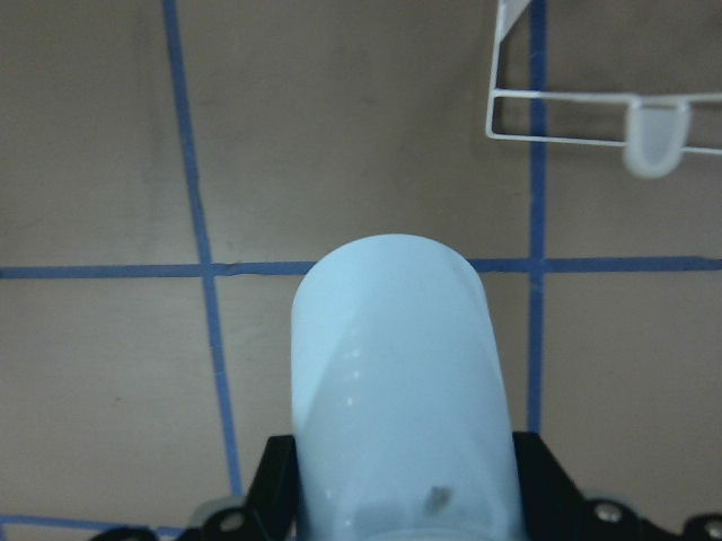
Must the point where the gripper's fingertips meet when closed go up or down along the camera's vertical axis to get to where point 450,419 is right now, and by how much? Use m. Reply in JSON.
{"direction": "up", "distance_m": 0.021}

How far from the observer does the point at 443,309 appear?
0.486ft

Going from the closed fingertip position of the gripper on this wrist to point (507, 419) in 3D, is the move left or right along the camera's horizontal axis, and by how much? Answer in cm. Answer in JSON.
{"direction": "right", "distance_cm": 2.8}

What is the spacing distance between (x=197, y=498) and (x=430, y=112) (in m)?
0.368

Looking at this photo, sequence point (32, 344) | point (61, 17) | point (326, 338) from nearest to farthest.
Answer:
1. point (326, 338)
2. point (61, 17)
3. point (32, 344)

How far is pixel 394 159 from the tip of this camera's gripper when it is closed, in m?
0.235

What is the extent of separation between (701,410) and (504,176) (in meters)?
0.215

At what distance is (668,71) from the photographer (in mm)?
315

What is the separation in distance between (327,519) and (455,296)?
0.069 meters

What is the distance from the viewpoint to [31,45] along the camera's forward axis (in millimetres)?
371

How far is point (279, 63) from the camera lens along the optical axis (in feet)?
1.145

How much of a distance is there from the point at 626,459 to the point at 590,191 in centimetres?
19.9

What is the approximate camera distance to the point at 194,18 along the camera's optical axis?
350 mm

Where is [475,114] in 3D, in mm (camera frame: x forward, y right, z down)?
(338, 72, -101)

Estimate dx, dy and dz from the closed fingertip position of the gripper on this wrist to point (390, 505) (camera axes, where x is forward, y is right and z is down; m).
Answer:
(-0.042, -0.006, -0.005)

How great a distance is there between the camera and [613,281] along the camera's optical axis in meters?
0.352

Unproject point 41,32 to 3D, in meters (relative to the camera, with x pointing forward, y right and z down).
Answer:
(0.368, -0.227, -0.169)

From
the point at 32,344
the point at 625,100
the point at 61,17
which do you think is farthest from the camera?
the point at 32,344

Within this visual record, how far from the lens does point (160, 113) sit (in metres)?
0.369

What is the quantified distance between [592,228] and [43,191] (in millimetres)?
399

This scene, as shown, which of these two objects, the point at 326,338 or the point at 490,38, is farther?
the point at 490,38

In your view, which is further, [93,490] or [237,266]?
[93,490]

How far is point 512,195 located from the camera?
13.69 inches

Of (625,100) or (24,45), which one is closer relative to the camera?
(625,100)

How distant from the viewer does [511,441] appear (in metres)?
0.138

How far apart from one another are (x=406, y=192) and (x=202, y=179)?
0.147 meters

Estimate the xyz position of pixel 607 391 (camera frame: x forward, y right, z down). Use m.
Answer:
(0.371, 0.173, 0.086)
